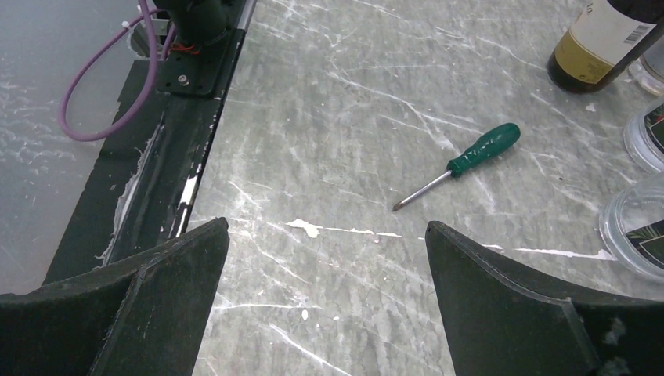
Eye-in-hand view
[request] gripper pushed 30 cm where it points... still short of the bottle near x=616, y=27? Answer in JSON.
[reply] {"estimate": false}
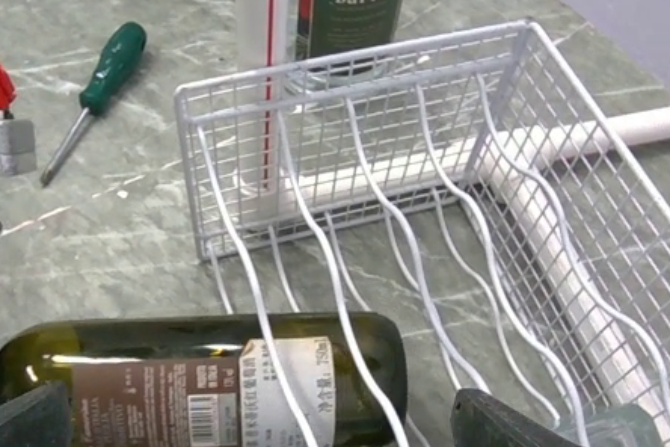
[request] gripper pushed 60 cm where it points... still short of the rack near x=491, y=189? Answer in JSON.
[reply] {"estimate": false}
